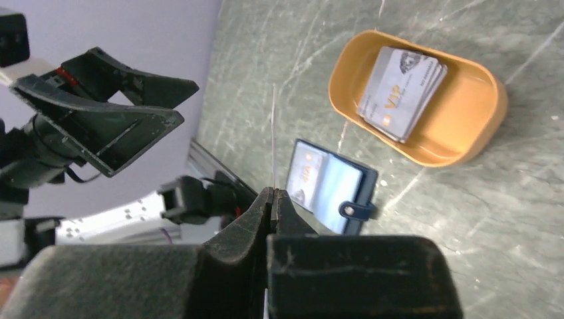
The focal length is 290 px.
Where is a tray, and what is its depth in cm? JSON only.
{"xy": [463, 116], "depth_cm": 28.8}
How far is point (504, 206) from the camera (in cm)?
26.3
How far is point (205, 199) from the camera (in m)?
0.553
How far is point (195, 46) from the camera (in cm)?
74.6
